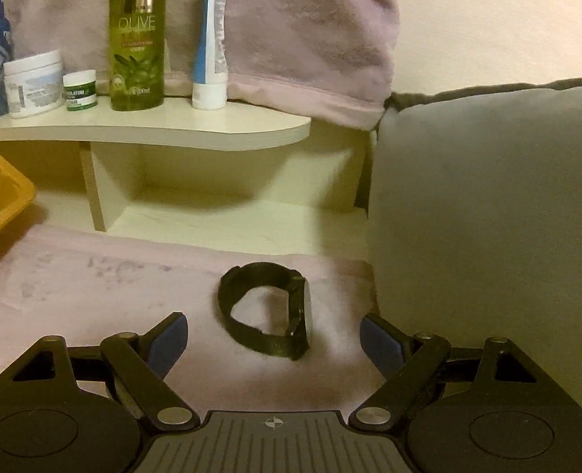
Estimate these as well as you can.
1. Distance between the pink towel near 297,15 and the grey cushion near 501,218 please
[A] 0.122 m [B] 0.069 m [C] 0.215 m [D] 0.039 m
[C] 0.215 m
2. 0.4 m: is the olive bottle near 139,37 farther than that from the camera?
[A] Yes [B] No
[B] No
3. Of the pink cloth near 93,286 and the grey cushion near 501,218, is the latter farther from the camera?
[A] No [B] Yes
[A] No
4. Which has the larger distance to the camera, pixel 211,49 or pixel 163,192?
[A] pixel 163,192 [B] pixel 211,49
[A] pixel 163,192
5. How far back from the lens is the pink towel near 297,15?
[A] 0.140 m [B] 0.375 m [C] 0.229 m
[C] 0.229 m
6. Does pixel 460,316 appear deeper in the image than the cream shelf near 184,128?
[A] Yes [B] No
[B] No
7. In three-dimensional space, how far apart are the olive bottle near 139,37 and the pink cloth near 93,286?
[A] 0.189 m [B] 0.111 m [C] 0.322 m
[A] 0.189 m
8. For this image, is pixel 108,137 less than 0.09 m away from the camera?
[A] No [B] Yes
[A] No
